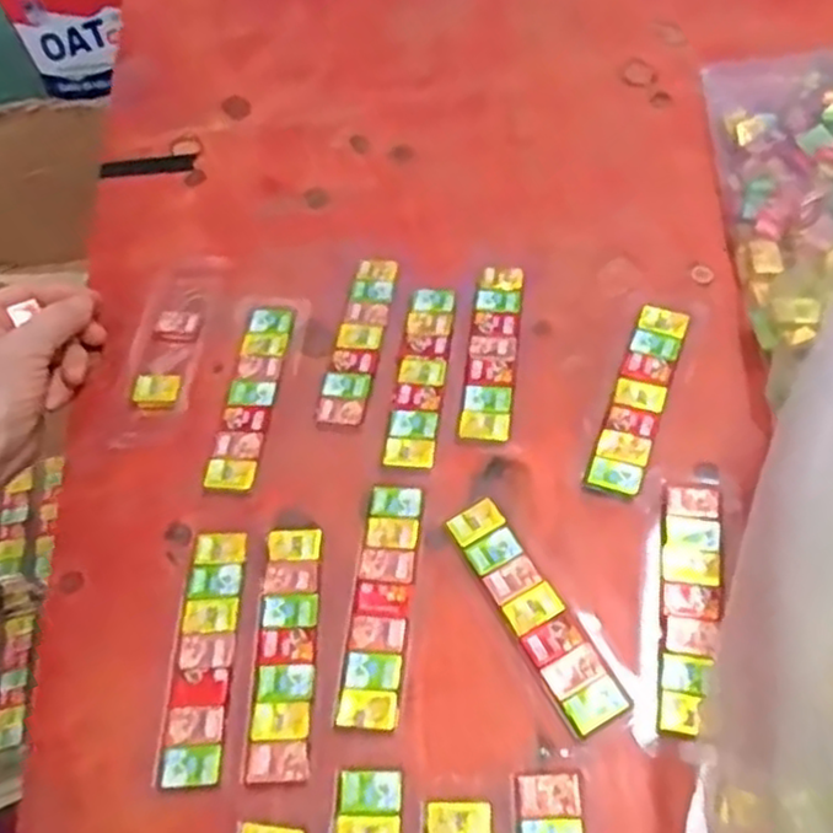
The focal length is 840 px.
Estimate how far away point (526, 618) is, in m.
0.385
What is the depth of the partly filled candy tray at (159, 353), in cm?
49.6
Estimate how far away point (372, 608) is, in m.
0.394
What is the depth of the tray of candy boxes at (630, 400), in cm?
44.5
